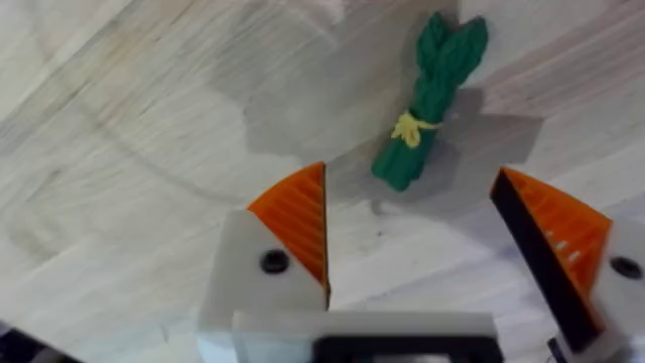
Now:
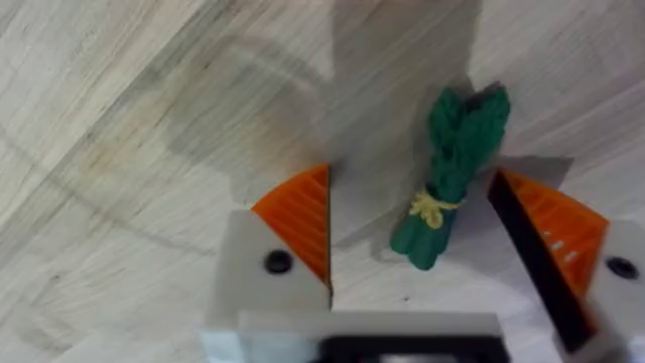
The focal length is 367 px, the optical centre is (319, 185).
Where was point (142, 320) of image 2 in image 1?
[132, 229]
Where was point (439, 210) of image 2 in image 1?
[418, 129]
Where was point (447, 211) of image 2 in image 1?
[425, 130]
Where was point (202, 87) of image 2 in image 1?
out of view
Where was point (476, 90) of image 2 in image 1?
[460, 21]
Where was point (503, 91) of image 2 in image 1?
[484, 19]
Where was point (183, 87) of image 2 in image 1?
out of view
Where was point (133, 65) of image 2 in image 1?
out of view
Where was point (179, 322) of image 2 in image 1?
[167, 235]
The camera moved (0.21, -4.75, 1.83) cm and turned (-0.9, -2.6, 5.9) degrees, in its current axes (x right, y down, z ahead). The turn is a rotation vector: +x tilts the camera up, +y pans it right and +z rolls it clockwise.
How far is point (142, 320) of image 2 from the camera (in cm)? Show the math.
Same point in image 1: (132, 229)
Lens distortion: small
With the camera's turn undone = (132, 229) rotated by (0.9, 2.6, -5.9) degrees = (158, 240)
Parallax in y = 240 − 320 = -80 px
Pixels from centre = 240 − 185 = 55 px
Depth = (focal length × move down − pixels from centre × move ahead) ÷ parallax = (367 × (-4.75) − 55 × 1.83) ÷ (-80) = (-1743.25 − 100.65) ÷ (-80) = -1843.9 ÷ (-80) = 23.0 cm
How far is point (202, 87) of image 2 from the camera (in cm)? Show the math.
Same point in image 1: out of view, so can't triangulate
Depth by eye ≈ 14.7 cm
